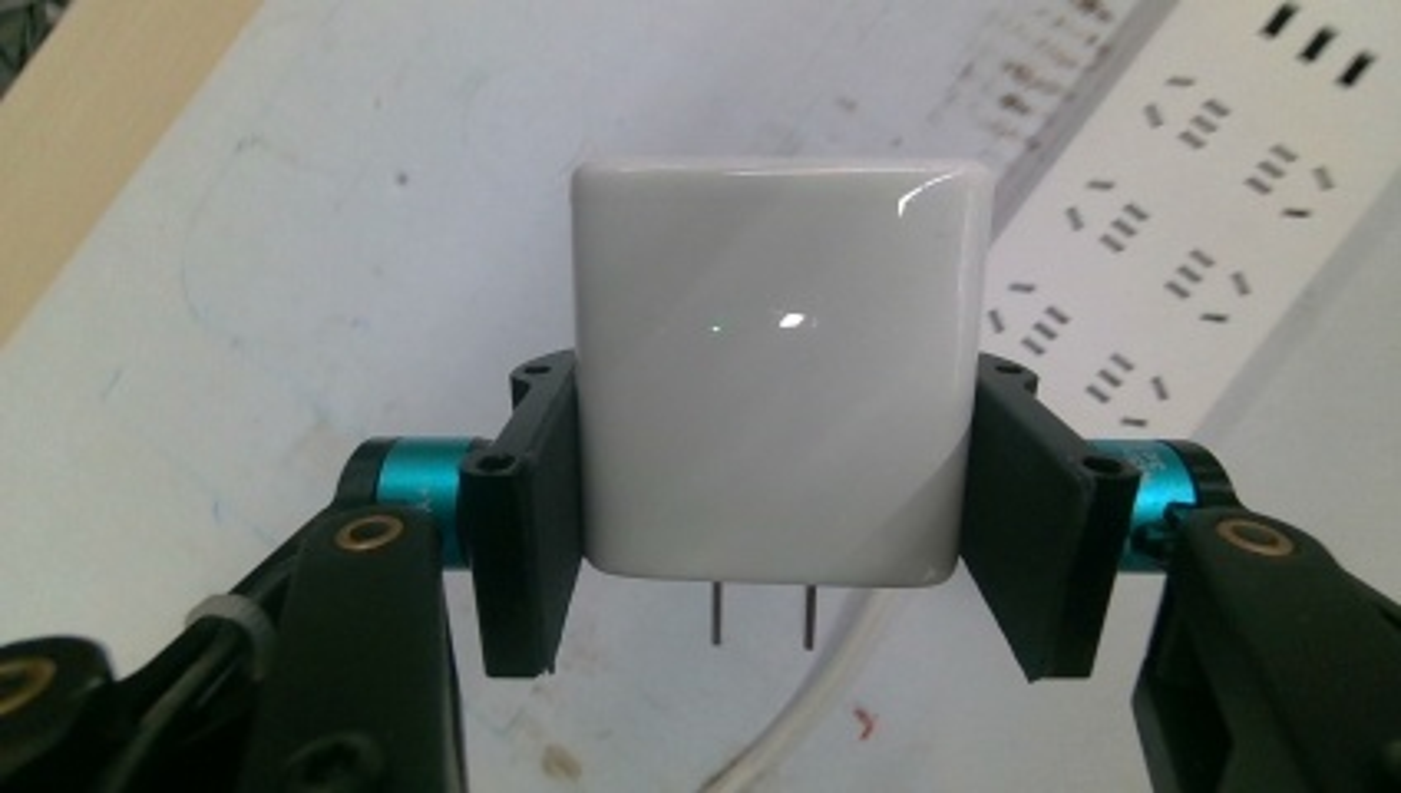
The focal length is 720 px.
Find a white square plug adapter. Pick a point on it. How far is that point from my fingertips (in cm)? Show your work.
Where the fingertips would meet: pixel (762, 444), depth ≈ 11.4 cm
White square plug adapter: pixel (781, 272), depth ≈ 8.3 cm
Ahead = object depth − fingertip depth = 8.3 − 11.4 = -3.1 cm
Right of the fingertips ≈ 0.0 cm
Down from the fingertips ≈ -2.2 cm
Straight-line distance = √(ahead² + right² + down²) = √((-3.1)² + 0.0² + (-2.2)²) = 3.8 cm
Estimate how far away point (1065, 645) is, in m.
0.07
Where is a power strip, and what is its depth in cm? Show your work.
Location: (1214, 183)
Edge pixels: (1097, 107), (1314, 275)
Apparent size = √((1314 − 1097)² + (275 − 107)²) = 274 px
True size ≈ 8.6 cm
Depth = focal length × true size ÷ apparent size = 720 × 8.6 ÷ 274 = 22.6 cm
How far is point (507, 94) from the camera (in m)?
0.28
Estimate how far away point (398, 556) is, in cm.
6.8
